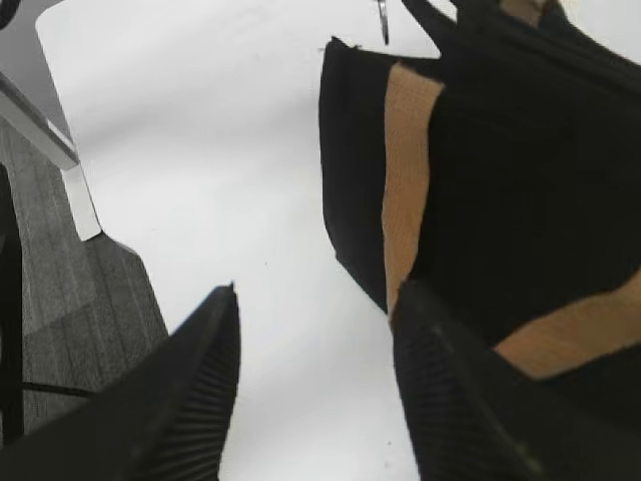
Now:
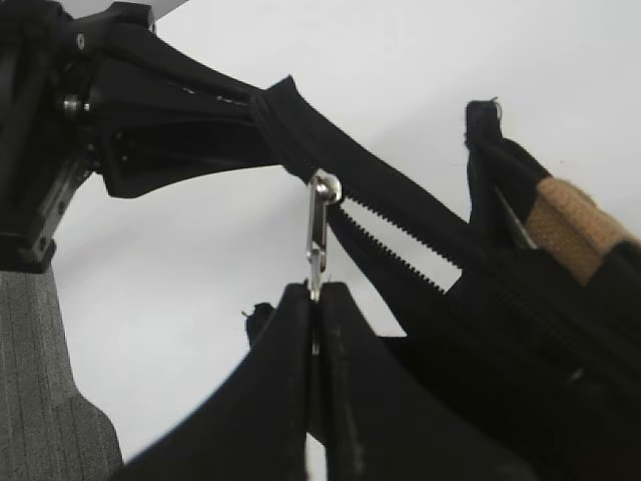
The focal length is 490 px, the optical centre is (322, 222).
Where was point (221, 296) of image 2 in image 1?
[241, 160]
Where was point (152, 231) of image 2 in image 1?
[177, 115]
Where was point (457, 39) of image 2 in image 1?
out of view
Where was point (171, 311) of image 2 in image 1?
[196, 172]
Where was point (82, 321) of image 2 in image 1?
[114, 181]
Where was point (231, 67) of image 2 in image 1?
out of view
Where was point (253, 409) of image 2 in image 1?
on the gripper
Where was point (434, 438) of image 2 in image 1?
on the gripper
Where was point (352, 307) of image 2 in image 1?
on the gripper
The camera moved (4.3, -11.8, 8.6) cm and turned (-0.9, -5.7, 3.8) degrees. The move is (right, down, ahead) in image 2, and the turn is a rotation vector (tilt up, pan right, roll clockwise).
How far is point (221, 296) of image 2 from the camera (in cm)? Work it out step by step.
Match in image 1: (241, 160)
Lens distortion: small
Corrected for the turn = (241, 160) rotated by (0.9, 5.7, -3.8) degrees = (286, 157)
Shift in y = 157 - 296 = -139 px
Pixels from centre = 157 - 222 = -65 px
Depth = (focal length * move down - pixels from centre * move ahead) / shift = (490 * (-11.8) - (-65) * 8.6) / (-139) = (-5782 - (-559)) / (-139) = -5223 / (-139) = 37.6 cm
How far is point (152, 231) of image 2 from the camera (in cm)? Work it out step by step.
Match in image 1: (177, 115)
Lens distortion: small
Corrected for the turn = (177, 115) rotated by (0.9, 5.7, -3.8) degrees = (221, 118)
Shift in y = 118 - 231 = -113 px
Pixels from centre = 118 - 222 = -104 px
Depth = (focal length * move down - pixels from centre * move ahead) / shift = (490 * (-11.8) - (-104) * 8.6) / (-113) = (-5782 - (-894.4)) / (-113) = -4887.6 / (-113) = 43.3 cm
